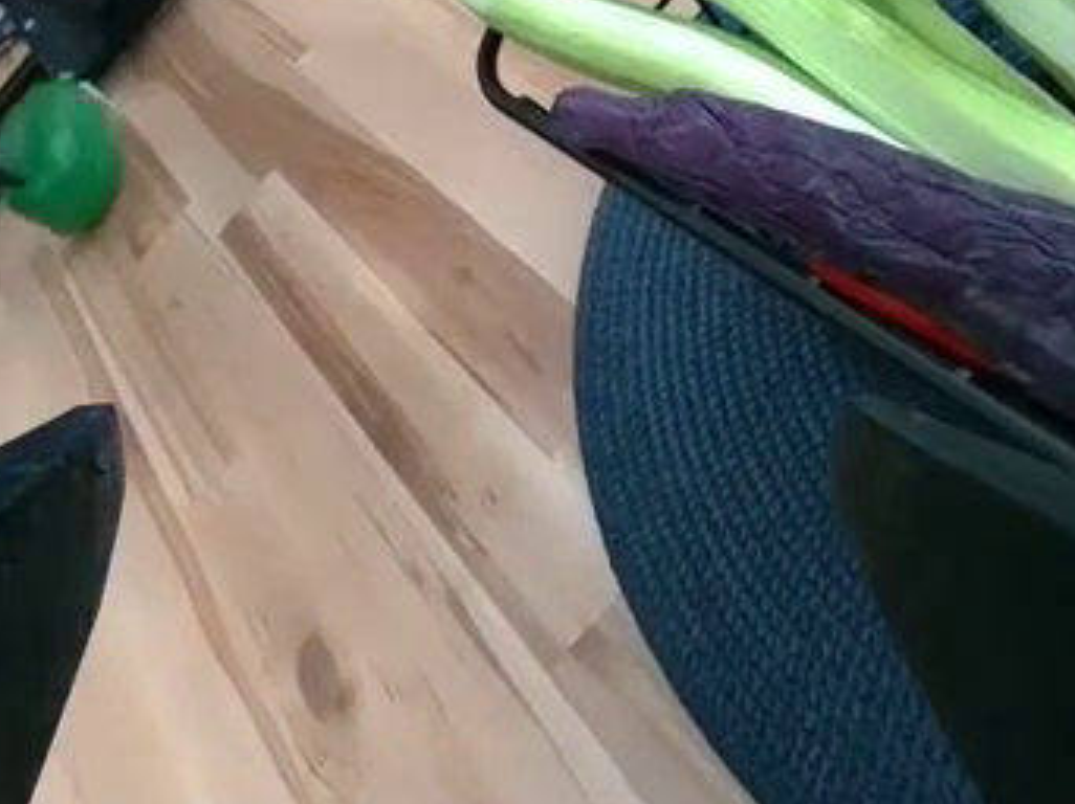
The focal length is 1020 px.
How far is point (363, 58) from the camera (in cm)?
49.4
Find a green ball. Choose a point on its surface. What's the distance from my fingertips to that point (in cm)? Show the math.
Where the fingertips would meet: pixel (496, 440), depth ≈ 10.9 cm
Green ball: pixel (51, 146), depth ≈ 54.4 cm
Ahead = object depth - fingertip depth = 54.4 - 10.9 = 43.5 cm
Right of the fingertips ≈ -19.6 cm
Down from the fingertips ≈ -8.3 cm
Total distance = √(ahead² + right² + down²) = √(43.5² + (-19.6)² + (-8.3)²) = 48.4 cm
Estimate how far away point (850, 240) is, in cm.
17.2
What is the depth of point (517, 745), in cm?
29.4
